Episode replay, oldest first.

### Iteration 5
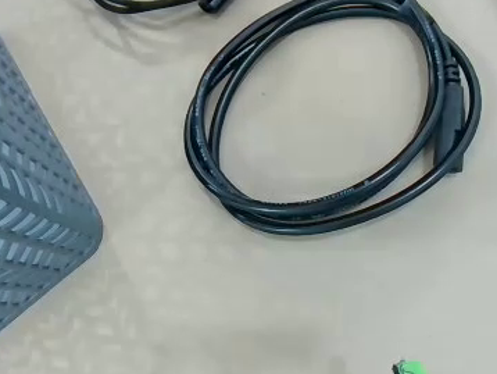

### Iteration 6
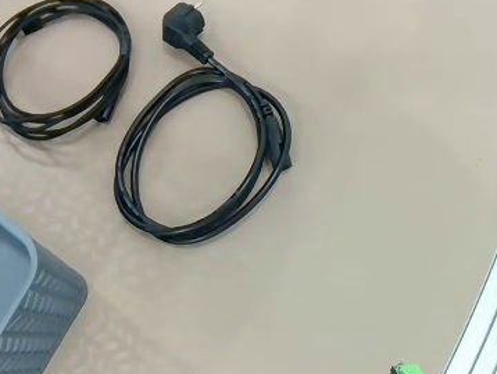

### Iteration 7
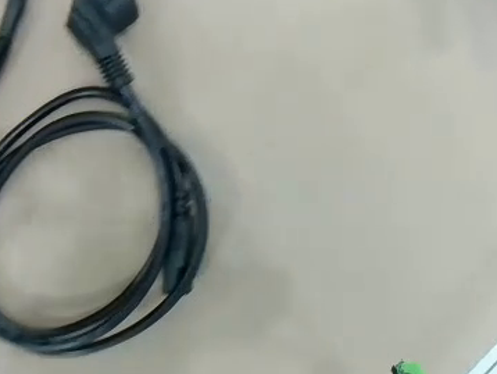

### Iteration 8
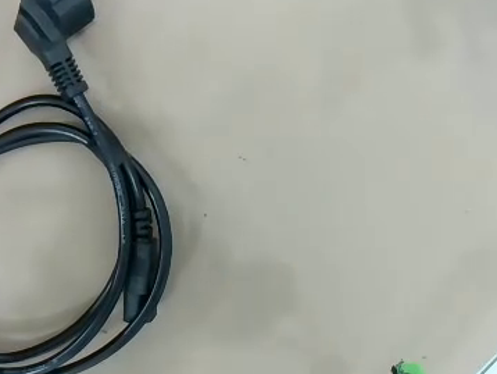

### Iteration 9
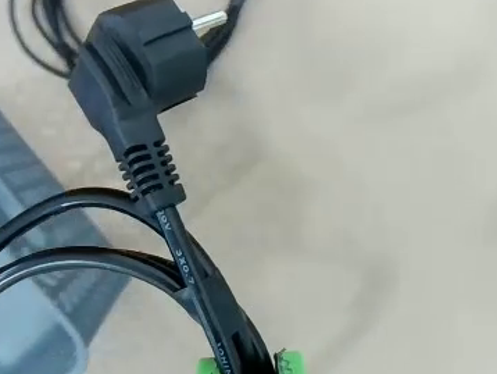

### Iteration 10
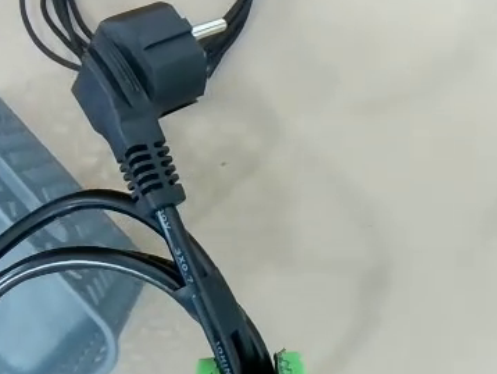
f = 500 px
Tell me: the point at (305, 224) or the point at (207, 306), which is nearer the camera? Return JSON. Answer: {"answer": "point at (207, 306)"}
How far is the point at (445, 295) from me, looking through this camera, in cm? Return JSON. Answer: {"answer_cm": 37.3}
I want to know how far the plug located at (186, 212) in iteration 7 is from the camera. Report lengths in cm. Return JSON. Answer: {"answer_cm": 28.5}
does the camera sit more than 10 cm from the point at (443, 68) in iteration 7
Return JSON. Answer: {"answer": true}
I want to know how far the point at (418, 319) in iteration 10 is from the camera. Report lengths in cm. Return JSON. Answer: {"answer_cm": 37.8}
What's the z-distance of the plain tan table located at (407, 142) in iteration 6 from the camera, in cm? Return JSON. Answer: {"answer_cm": 44.4}
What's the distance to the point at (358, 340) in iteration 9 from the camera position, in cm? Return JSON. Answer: {"answer_cm": 38.0}
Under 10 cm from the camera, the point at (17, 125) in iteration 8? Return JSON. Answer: {"answer": false}
